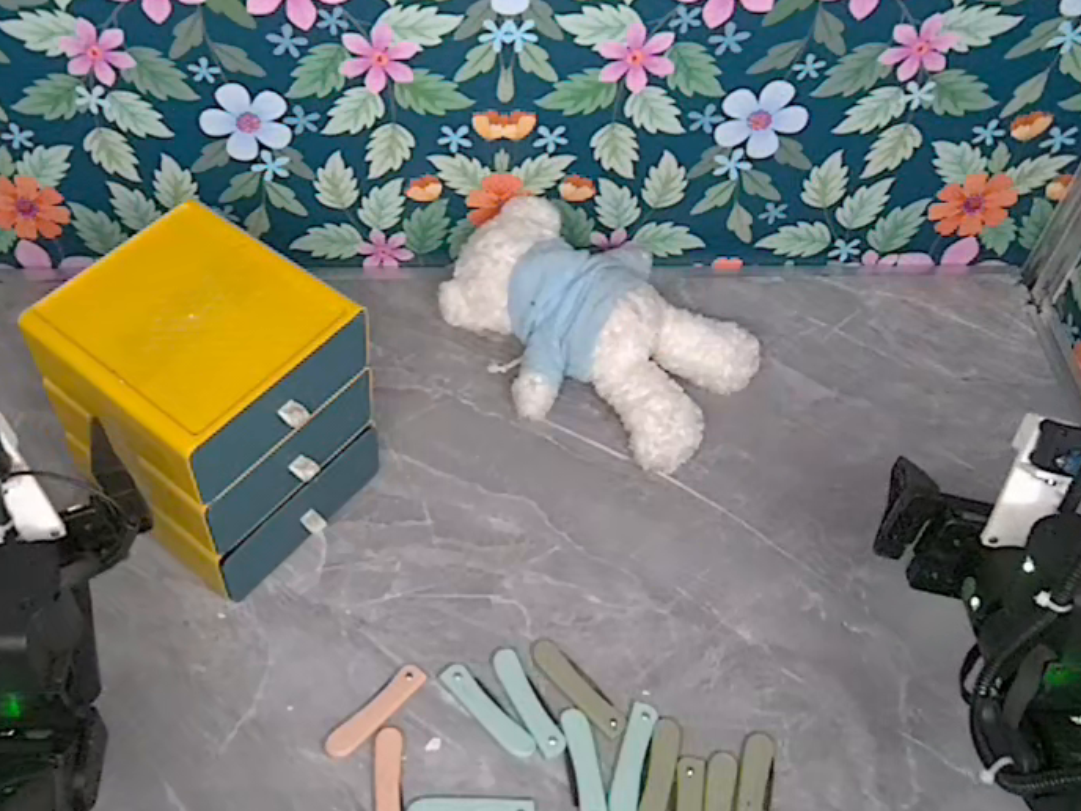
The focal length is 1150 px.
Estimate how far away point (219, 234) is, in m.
0.948
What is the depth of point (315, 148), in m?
1.136
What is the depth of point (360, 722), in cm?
91.2
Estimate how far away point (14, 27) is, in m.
1.030
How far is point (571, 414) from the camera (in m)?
1.101
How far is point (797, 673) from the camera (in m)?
0.944
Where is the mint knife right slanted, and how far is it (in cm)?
(637, 747), 89.6 cm
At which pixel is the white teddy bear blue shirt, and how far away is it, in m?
(569, 311), 1.073 m
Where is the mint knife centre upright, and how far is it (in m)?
(593, 803), 0.868 m
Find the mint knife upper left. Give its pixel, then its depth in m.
(478, 704), 0.921 m
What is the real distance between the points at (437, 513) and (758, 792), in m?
0.355
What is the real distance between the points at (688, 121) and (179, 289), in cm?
52.4
